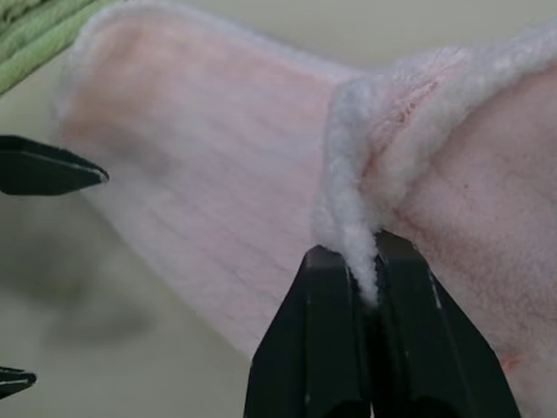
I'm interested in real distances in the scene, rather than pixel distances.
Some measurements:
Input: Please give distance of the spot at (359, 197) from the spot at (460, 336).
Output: Roughly 29 mm in a straight line.
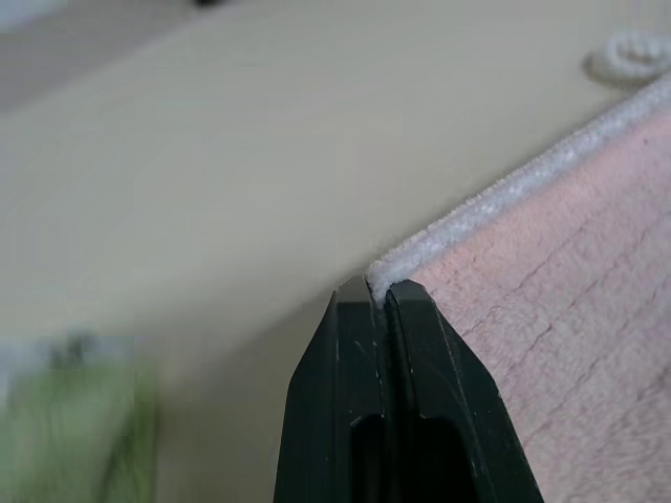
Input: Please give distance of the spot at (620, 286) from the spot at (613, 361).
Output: Roughly 22 mm in a straight line.
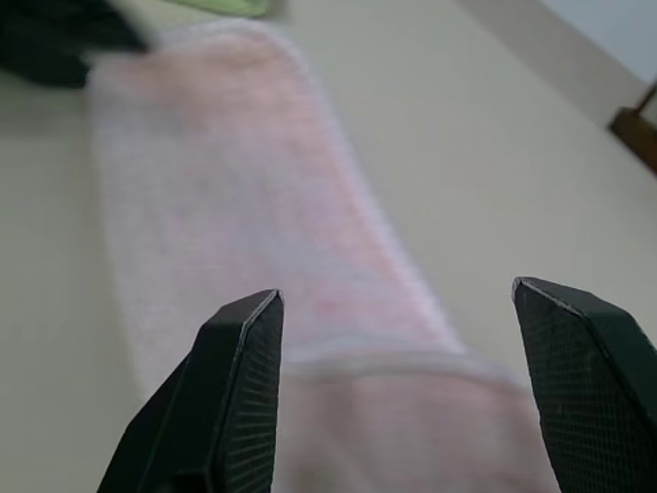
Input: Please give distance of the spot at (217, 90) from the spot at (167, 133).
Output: Roughly 50 mm in a straight line.
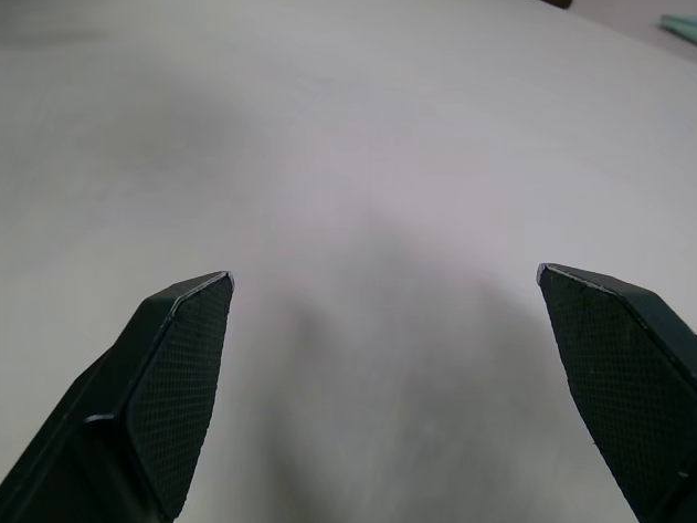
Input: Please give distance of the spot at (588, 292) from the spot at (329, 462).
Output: Roughly 77 mm in a straight line.
